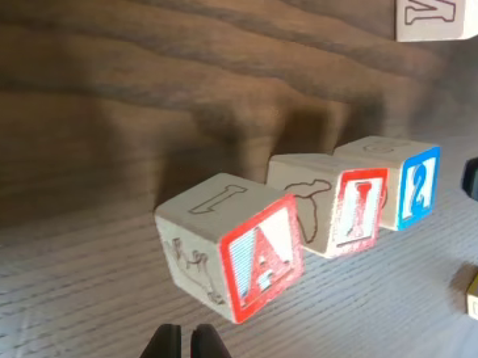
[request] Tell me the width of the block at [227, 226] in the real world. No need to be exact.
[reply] 4 cm
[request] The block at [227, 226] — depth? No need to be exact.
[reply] 11 cm
